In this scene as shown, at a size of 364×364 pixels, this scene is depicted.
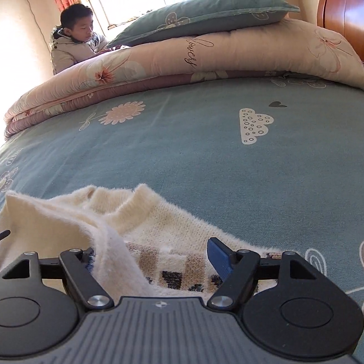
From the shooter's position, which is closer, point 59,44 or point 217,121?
point 217,121

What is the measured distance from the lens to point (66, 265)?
0.238ft

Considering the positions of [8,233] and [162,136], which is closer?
[8,233]

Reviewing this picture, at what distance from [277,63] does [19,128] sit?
1.335 meters

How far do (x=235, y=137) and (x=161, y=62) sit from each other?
0.397 m

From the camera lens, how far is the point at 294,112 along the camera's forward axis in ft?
1.237

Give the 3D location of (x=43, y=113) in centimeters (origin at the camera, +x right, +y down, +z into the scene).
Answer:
(-69.2, -36.3, 85.1)

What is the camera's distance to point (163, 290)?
0.174m

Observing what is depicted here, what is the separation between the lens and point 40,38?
157.8 centimetres

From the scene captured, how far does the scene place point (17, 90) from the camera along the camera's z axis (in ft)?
4.839

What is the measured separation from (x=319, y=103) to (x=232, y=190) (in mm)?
348

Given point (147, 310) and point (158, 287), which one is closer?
point (147, 310)

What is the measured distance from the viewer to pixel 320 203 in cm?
22.0

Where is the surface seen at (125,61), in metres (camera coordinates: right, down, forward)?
(-0.180, -0.410, 0.605)

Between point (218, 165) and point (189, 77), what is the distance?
1.443 feet

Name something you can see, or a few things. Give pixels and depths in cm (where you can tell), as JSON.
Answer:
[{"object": "wooden headboard", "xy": [358, 25]}, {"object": "blue-green bedsheet", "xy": [196, 156], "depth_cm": 33.9}, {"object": "pale hooded jacket", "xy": [75, 47], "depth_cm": 93.0}]

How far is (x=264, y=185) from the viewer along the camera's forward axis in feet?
0.864

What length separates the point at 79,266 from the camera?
0.243ft
